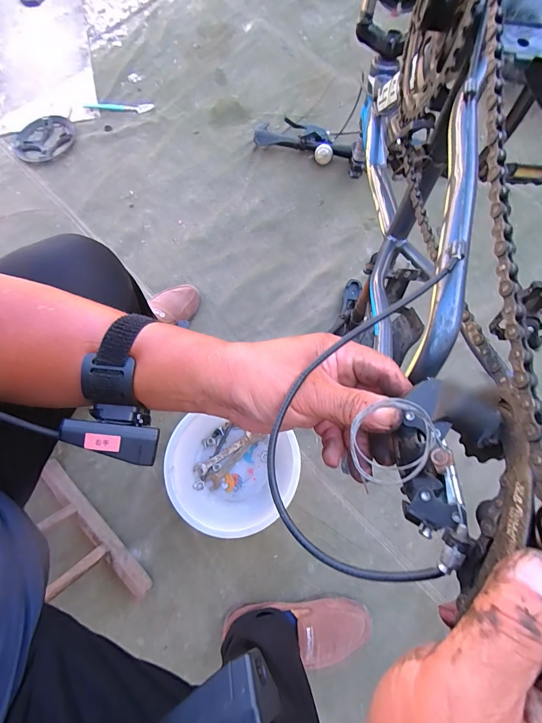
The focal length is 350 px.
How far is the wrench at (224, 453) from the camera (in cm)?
72.6
